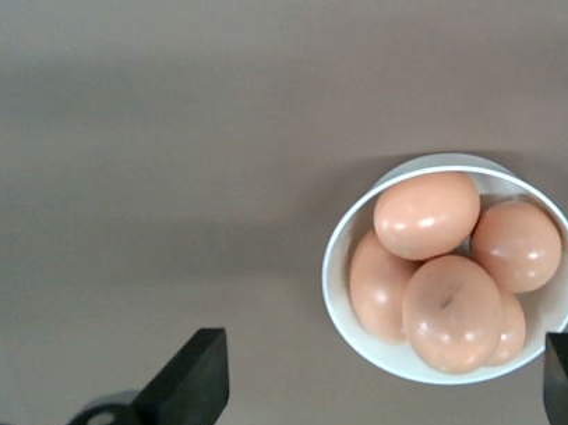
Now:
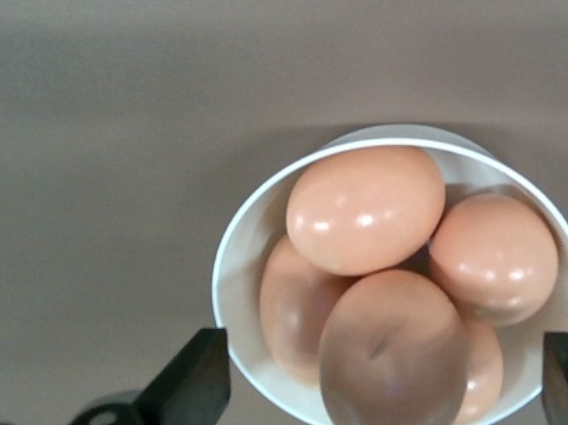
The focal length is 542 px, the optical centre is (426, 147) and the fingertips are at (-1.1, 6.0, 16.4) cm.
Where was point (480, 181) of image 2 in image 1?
[504, 192]
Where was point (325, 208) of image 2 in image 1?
[401, 215]
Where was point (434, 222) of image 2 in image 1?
[474, 220]
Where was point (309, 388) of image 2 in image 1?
[389, 343]
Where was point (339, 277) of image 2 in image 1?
[411, 262]
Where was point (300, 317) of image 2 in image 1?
[383, 291]
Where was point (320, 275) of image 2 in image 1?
[396, 261]
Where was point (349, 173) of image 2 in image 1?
[415, 191]
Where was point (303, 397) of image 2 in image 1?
[385, 350]
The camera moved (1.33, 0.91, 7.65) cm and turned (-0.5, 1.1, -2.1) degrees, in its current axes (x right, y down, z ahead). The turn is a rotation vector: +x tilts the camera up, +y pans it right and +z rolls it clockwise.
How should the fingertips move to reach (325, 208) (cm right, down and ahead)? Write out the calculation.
Match in image 1: (401, 215)
Lens distortion: small
Corrected for the turn = (401, 215) rotated by (0.5, -1.1, 2.1) degrees = (388, 209)
Disparity in x = 388 - 325 = 63 px
Pixels from centre = 388 - 426 = -38 px
Depth = (focal length · move right - pixels from centre · move ahead) / disparity = (542 · 1.33 - (-38) · 7.65) / 63 = (720.86 - (-290.7)) / 63 = 1011.56 / 63 = 16.1 cm
Right of the camera = (x - centre x) · depth / focal length = (325 - 426) · 16.1 / 542 = -3.0 cm
Down from the camera = (y - centre y) · depth / focal length = (208 - 147) · 16.1 / 542 = 1.8 cm
From the fingertips = (right, down, depth) - fingertips = (-3.0, 1.8, 16.1) - (-1.1, 6.0, 16.4) = (-1.9, -4.2, -0.3) cm
Would closing now pinch that exact spot? no
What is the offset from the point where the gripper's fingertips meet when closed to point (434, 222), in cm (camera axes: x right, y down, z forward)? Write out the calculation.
Match in image 1: (474, 220)
Lens distortion: small
Corrected for the turn = (474, 220) rotated by (0.5, -1.1, 2.1) degrees = (461, 217)
Disparity in x = 461 - 434 = 27 px
Pixels from centre = 461 - 426 = 35 px
Depth = (focal length · move right - pixels from centre · move ahead) / disparity = (542 · 1.33 - 35 · 7.65) / 27 = (720.86 - 267.75) / 27 = 453.11 / 27 = 16.8 cm
Right of the camera = (x - centre x) · depth / focal length = (434 - 426) · 16.8 / 542 = 0.2 cm
Down from the camera = (y - centre y) · depth / focal length = (222 - 147) · 16.8 / 542 = 2.3 cm
From the fingertips = (right, down, depth) - fingertips = (0.2, 2.3, 16.8) - (-1.1, 6.0, 16.4) = (1.3, -3.7, 0.4) cm
Would closing now pinch that exact spot? no
